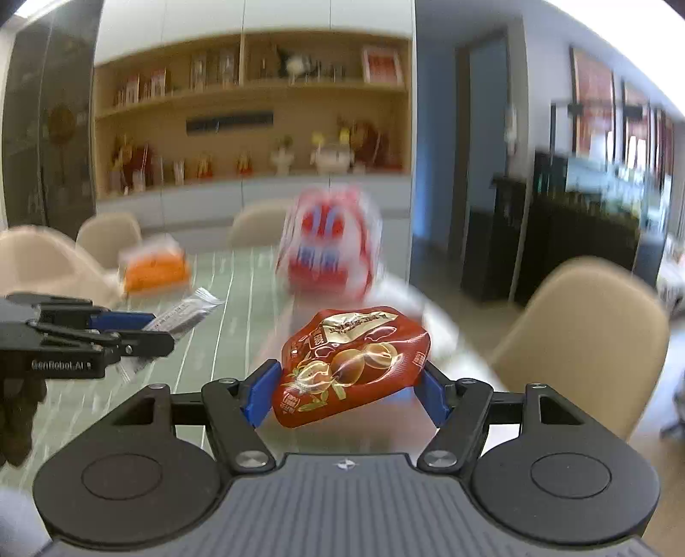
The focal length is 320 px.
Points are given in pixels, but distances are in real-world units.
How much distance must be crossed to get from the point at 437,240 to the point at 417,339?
337.7 centimetres

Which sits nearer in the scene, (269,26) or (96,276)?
(96,276)

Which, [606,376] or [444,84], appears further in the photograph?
[444,84]

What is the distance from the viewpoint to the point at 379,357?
4.89 inches

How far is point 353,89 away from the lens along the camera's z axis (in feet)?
4.709

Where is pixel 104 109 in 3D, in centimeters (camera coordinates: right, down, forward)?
(-136.0, -100.5, 118.7)

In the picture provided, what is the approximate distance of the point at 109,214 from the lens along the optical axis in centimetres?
122.6

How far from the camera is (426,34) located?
2.259m

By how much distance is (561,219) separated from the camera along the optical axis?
1.752 metres

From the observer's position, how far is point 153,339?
19.0 centimetres

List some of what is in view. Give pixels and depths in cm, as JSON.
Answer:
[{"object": "red snack bag", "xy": [351, 364], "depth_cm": 12.3}]

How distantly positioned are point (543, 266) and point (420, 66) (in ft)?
7.401

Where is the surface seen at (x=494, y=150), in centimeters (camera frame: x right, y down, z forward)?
(132.8, -124.5, 246.7)

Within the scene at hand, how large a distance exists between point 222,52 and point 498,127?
2.267m

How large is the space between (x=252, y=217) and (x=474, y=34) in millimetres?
2760

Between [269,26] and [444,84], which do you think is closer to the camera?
[269,26]

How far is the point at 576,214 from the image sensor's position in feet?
5.292

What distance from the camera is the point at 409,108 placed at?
1.409 m
